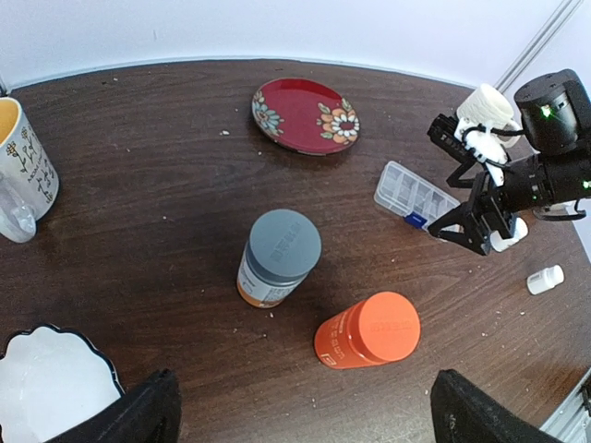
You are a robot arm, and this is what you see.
Can you estimate how wide the grey cap at (283, 249) actually is? In cm, please.

5.0 centimetres

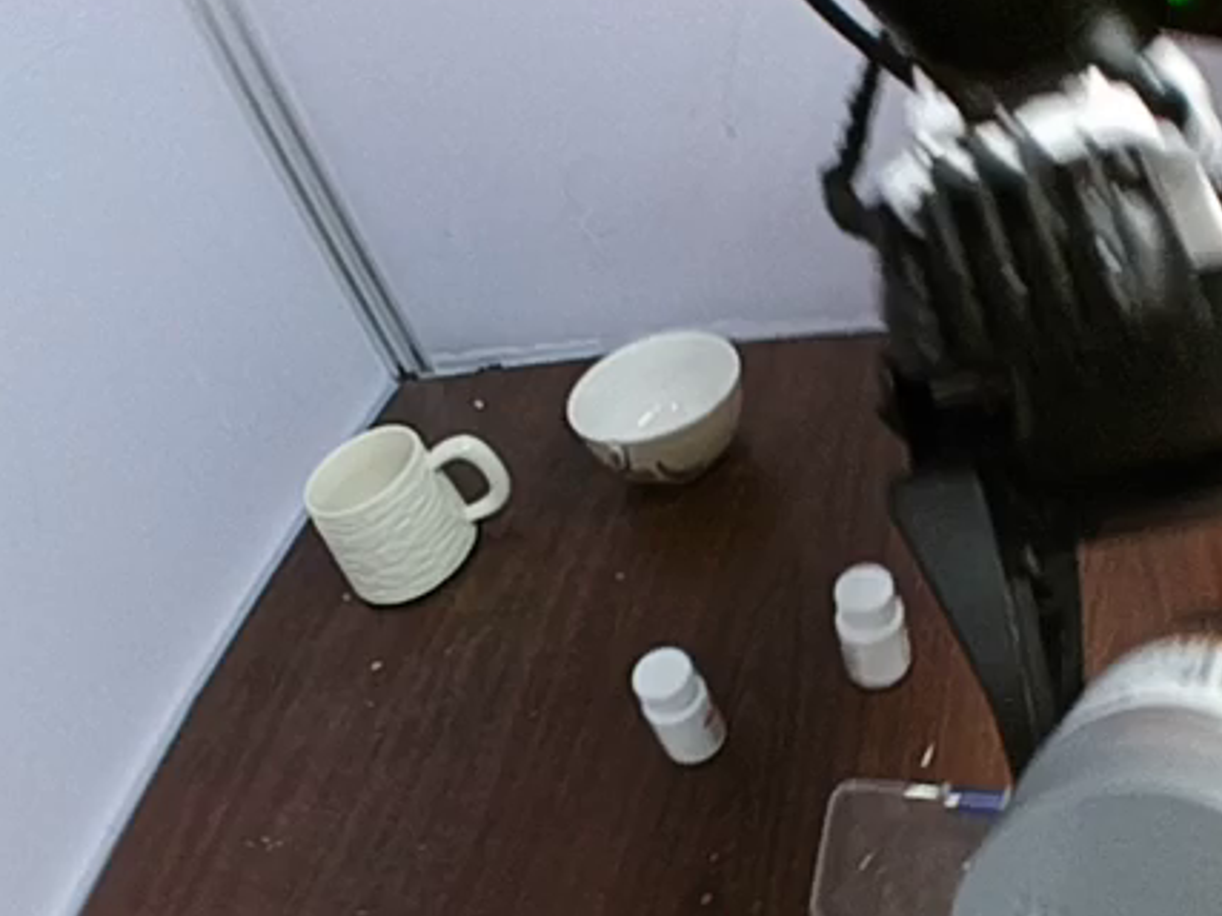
Can you estimate how wide the bottle at (679, 708) actually is? In cm, please.

3.3 centimetres

